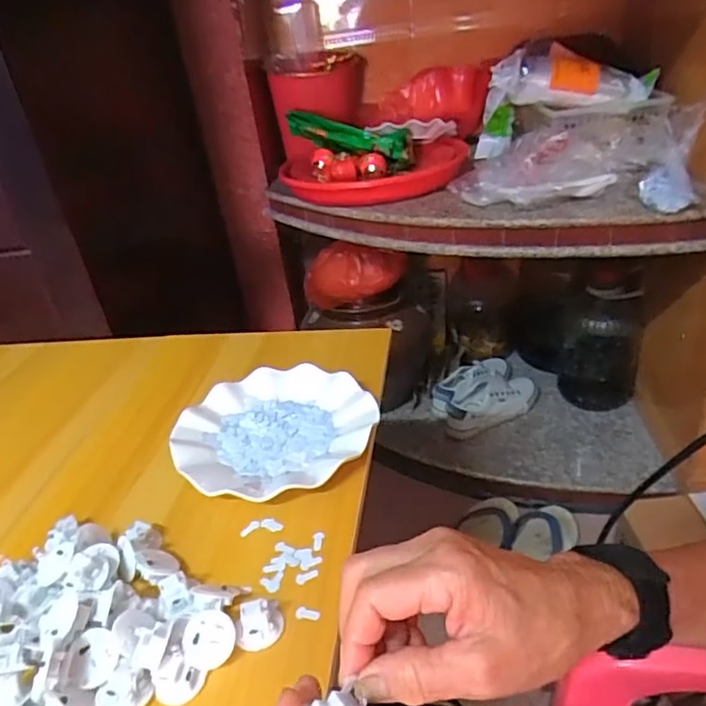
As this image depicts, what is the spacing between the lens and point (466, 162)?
105.4 cm

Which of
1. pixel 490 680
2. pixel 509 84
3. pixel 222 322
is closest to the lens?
pixel 490 680

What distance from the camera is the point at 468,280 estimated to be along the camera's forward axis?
1401mm

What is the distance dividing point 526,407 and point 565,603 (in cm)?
105.7

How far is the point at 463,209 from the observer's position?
0.91 metres

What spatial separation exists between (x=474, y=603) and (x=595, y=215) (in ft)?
2.40

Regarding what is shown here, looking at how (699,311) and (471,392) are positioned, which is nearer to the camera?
(699,311)

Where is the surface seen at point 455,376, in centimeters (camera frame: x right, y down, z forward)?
(23.4, 5.5, 132.5)

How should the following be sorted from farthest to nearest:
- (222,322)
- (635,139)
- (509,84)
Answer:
1. (222,322)
2. (509,84)
3. (635,139)

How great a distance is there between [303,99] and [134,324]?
647mm

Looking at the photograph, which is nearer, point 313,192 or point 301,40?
point 313,192

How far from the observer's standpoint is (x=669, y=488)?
1.05 m

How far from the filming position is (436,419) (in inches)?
51.26

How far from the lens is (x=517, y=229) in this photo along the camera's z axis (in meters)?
0.86

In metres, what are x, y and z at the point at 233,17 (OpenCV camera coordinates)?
(-0.239, -0.669, 1.152)

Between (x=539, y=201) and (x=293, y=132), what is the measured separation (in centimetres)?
57.0

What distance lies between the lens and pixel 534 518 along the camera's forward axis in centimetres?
108.0

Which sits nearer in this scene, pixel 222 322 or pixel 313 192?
pixel 313 192

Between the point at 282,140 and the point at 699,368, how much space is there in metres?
0.94

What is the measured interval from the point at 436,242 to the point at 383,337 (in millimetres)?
270

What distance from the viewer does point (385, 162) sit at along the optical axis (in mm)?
1044

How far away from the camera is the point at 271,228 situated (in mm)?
1268

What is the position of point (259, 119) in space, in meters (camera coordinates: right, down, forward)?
(-0.189, -0.474, 1.171)
